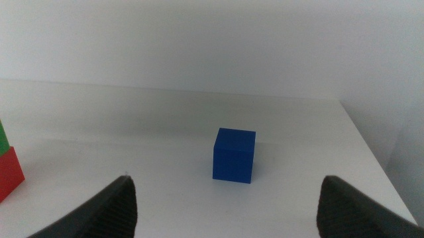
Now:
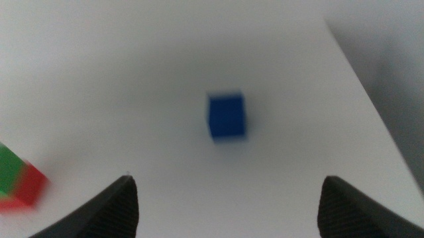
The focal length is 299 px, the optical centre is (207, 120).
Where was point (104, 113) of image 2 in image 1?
[106, 132]
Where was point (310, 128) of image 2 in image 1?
hidden
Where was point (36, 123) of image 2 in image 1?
[34, 128]
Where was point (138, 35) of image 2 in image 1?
[160, 80]
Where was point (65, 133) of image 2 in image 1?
[59, 141]
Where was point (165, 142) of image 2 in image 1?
[161, 168]
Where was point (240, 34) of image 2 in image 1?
[257, 99]
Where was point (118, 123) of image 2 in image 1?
[117, 143]
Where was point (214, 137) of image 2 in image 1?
[215, 174]
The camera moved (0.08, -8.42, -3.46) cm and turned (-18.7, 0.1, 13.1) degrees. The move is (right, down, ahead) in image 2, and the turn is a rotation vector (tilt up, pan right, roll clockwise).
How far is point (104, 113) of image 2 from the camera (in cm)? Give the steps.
Match in image 1: (106, 132)
Lens distortion: small
With the camera's turn undone = (106, 132) rotated by (18.7, -0.1, -13.1) degrees = (97, 57)
Shift in y = 57 - 113 = -56 px
Pixels from centre = 57 - 120 = -63 px
Depth = (focal length * move down - pixels from centre * move ahead) / shift = (299 * (-8.42) - (-63) * (-3.46)) / (-56) = (-2517.58 - 217.98) / (-56) = -2735.56 / (-56) = 48.8 cm
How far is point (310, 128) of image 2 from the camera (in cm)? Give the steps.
Match in image 1: hidden, so can't triangulate
Depth ≈ 40.5 cm
